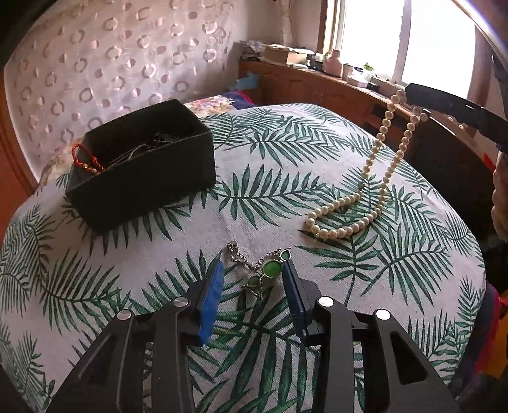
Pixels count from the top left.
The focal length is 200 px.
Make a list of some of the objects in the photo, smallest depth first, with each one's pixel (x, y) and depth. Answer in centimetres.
silver chain necklace: [267, 268], 12.8 cm
black box: [159, 176], 13.8 cm
red braided bracelet: [98, 168], 16.3 cm
pink vase: [332, 65], 112.0 cm
cardboard box: [275, 54], 127.9 cm

